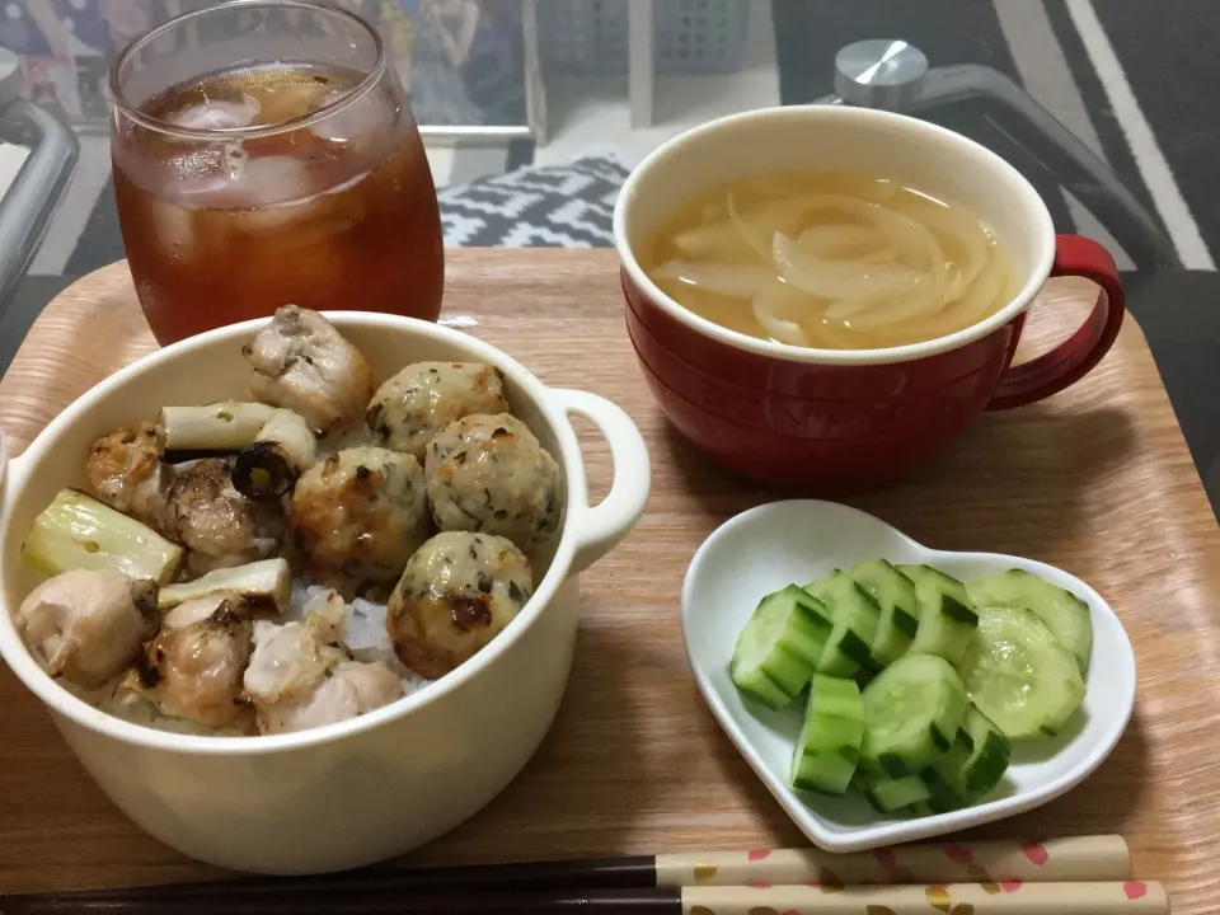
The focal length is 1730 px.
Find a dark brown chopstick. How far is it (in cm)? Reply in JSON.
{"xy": [411, 881], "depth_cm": 35.5}
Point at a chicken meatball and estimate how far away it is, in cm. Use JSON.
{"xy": [455, 599], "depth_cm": 34.0}
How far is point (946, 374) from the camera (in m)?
0.401
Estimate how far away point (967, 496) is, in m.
0.444
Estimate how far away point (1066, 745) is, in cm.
37.5
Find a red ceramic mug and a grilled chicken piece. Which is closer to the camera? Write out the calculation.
Red ceramic mug: at (850, 388), depth ≈ 39.9 cm
Grilled chicken piece: at (313, 674), depth ≈ 33.6 cm
Compare the depths: 33.6 < 39.9
Closer to the camera: grilled chicken piece
